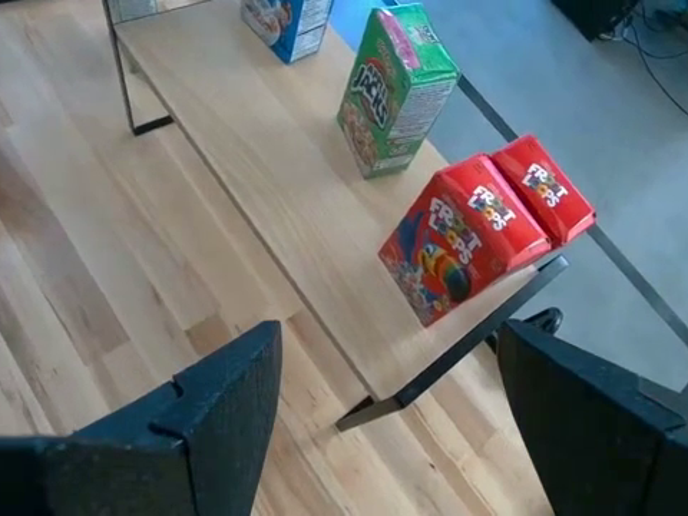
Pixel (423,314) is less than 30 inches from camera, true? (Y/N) Y.
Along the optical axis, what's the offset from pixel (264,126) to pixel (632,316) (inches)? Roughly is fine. by 54 inches
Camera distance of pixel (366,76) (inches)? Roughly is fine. About 14 inches from the camera.
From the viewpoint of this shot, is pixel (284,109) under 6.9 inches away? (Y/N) N.
